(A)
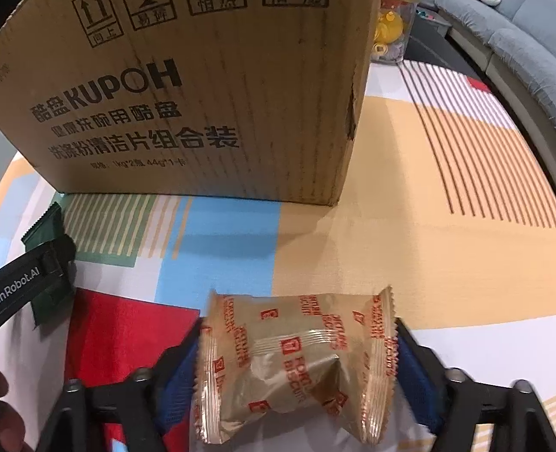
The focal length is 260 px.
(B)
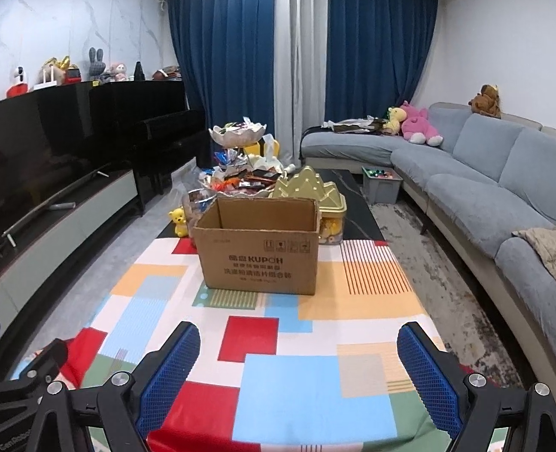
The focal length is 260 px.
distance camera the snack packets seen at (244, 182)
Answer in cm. 80.4cm
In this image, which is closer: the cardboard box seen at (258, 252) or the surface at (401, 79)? the cardboard box seen at (258, 252)
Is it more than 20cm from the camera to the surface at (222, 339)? yes
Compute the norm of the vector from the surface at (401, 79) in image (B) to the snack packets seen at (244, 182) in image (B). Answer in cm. 263.8cm
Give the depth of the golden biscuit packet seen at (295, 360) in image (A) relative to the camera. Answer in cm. 7.7cm
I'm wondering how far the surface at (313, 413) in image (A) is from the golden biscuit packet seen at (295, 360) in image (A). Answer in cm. 4.7cm
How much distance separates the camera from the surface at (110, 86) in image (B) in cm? 148.2cm
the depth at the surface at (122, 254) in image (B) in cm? 146.9cm
